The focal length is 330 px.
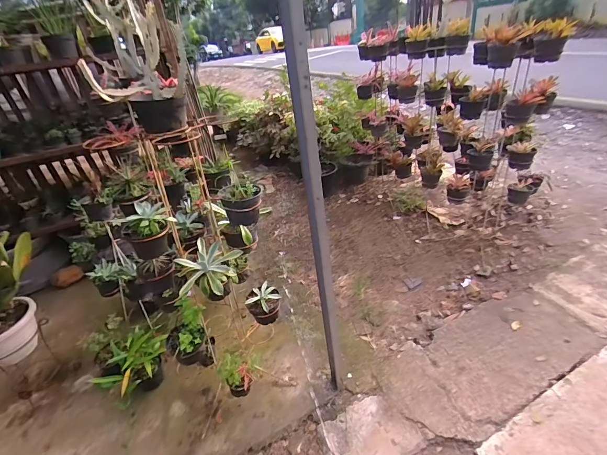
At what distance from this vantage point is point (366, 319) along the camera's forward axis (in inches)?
78.57

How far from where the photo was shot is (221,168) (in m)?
1.442

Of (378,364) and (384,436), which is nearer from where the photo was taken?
(384,436)

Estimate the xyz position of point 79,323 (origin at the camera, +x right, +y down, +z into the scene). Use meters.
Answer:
(-1.477, 0.634, 2.166)

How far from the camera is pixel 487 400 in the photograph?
58.34 inches

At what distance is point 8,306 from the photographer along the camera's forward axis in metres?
1.581

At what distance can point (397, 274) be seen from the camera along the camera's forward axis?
7.660ft

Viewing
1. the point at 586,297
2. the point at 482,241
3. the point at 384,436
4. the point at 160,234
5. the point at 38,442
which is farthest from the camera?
the point at 482,241

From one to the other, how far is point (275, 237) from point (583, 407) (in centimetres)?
216.0

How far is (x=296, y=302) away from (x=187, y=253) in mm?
965

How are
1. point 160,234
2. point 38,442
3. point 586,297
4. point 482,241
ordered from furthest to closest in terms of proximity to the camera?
point 482,241, point 586,297, point 38,442, point 160,234

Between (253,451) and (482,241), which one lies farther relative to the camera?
(482,241)

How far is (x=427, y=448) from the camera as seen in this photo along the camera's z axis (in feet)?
4.491

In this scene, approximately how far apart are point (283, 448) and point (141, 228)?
1.136 meters

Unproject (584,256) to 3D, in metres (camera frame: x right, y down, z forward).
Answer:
(1.880, 0.194, 2.193)

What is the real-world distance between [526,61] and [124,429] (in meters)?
2.626

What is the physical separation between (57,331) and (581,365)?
3.066 m

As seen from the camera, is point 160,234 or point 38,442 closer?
point 160,234

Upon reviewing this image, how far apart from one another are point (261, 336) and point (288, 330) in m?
0.224

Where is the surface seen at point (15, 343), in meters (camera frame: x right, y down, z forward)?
(-1.409, 0.570, 1.605)

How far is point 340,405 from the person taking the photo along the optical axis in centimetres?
157.8

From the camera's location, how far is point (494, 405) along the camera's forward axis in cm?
146.3

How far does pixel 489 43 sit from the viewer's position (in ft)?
5.381
